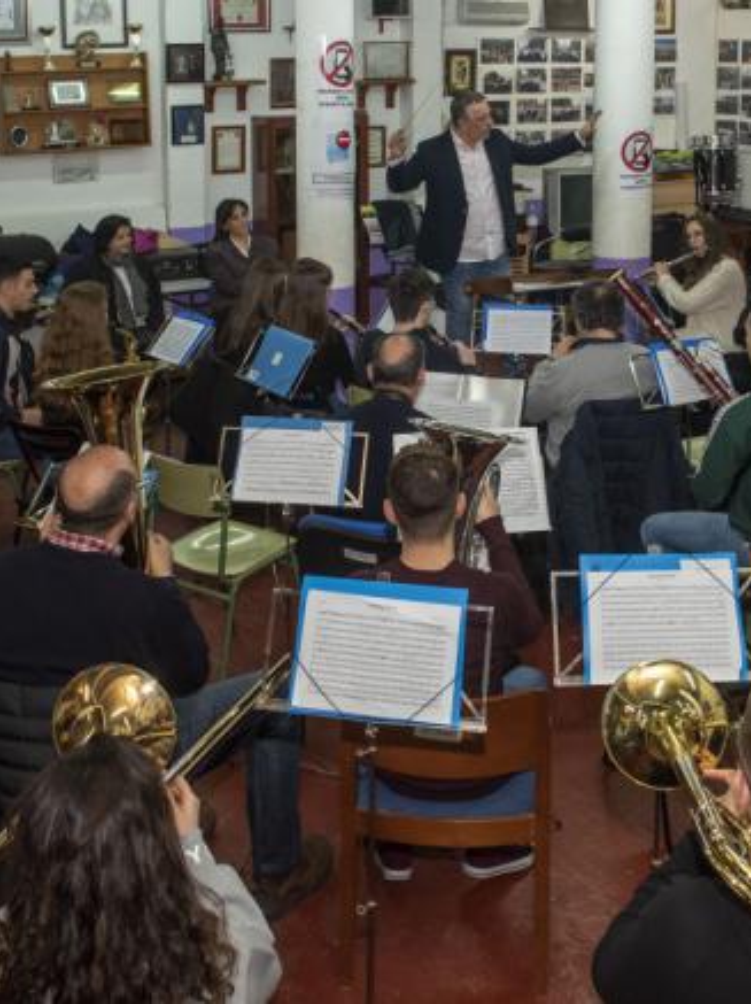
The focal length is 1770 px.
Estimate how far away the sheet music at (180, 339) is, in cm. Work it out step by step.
Opposite edges: (199, 314), (164, 364)
Physical size ≈ 27.2 cm
Size in pixels = √((199 − 164)² + (364 − 314)²) = 61 px
Depth = focal length × physical size / size in pixels = 1770 × 27.2 / 61 = 789.2 cm
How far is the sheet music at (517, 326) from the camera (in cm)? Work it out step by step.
Opposite edges: (479, 333), (554, 333)
Physical size ≈ 35.1 cm
Size in pixels = 554 − 479 = 75 px
Depth = focal length × physical size / size in pixels = 1770 × 35.1 / 75 = 828.4 cm
